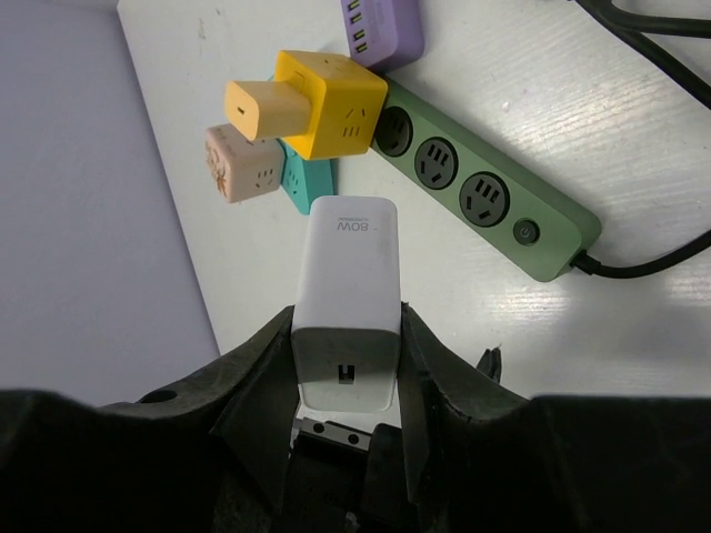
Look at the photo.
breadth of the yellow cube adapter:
6.9 centimetres
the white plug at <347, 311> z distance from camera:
12.3 centimetres
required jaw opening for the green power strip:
5.1 centimetres
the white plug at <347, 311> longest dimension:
7.5 centimetres
